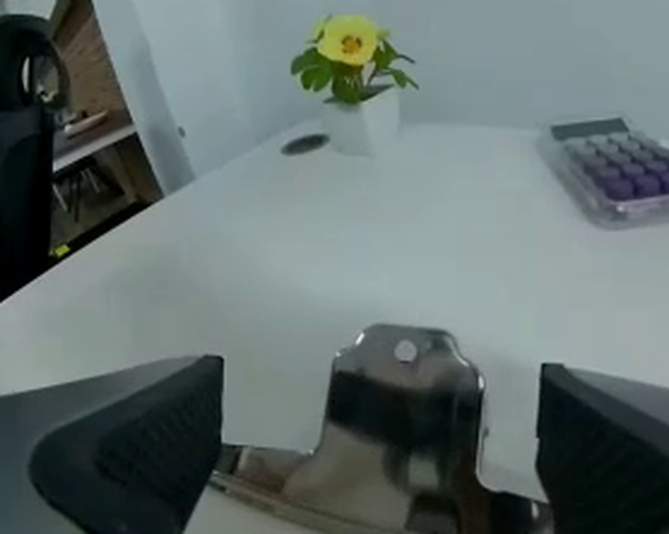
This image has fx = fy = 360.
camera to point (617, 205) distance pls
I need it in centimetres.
Approx. 19.2 cm
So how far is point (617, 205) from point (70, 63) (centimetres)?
Approx. 328.7 cm
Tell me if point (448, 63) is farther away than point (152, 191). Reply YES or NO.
NO
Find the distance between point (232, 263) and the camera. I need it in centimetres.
Approx. 29.5 cm
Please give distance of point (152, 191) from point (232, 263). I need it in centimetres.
Approx. 230.0 cm
